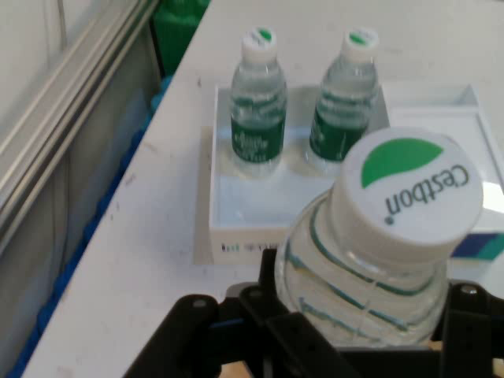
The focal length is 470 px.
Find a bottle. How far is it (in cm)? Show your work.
Position in the image: (257, 88)
Edges: (231, 102), (286, 102)
Size in the image = 286 - 231 = 55 px
Actual size ≈ 5.6 cm
Depth = focal length * actual size / size in the image = 470 * 5.6 / 55 = 47.9 cm
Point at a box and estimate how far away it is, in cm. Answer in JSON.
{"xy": [254, 212], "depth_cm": 54.8}
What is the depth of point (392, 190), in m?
0.117
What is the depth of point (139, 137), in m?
0.896
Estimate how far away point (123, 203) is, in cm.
55.9
